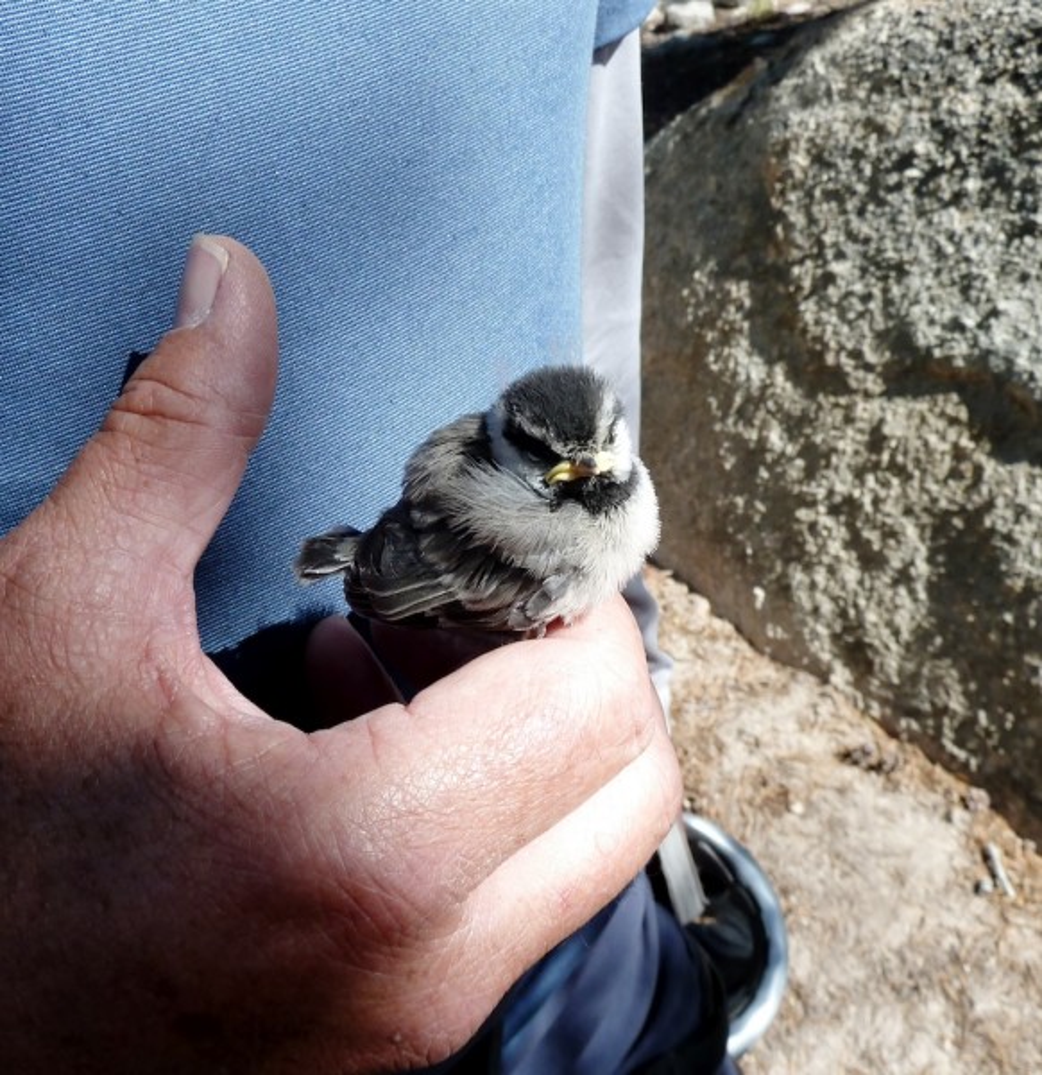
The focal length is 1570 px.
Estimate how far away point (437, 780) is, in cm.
22.4
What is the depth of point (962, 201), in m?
0.44
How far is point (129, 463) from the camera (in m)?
0.22
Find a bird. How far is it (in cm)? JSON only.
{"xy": [505, 516], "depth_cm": 30.0}
